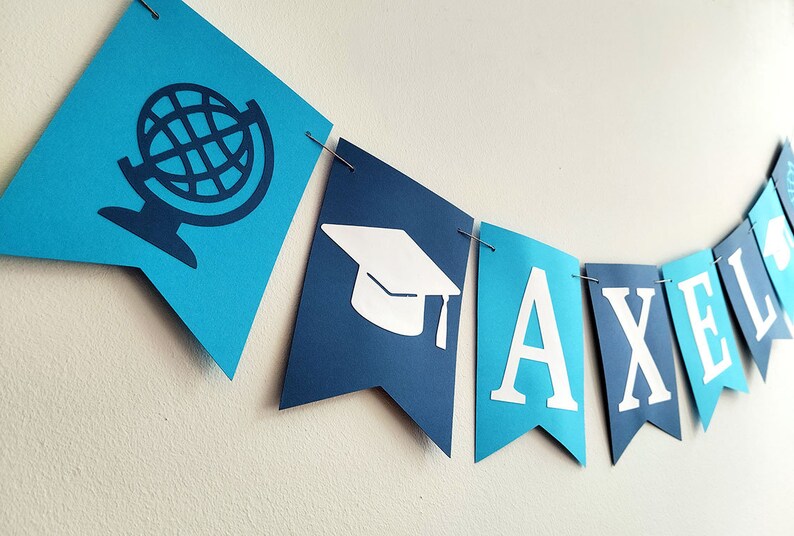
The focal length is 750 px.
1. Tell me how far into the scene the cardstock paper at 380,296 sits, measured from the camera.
50.1 cm
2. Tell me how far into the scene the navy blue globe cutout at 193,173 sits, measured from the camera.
42.6 cm
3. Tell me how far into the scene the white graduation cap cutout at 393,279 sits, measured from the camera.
51.0 cm
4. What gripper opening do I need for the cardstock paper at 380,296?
10.7 cm
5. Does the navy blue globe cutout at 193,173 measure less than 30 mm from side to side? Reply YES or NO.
NO
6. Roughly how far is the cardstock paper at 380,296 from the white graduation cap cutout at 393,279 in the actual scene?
1.7 cm
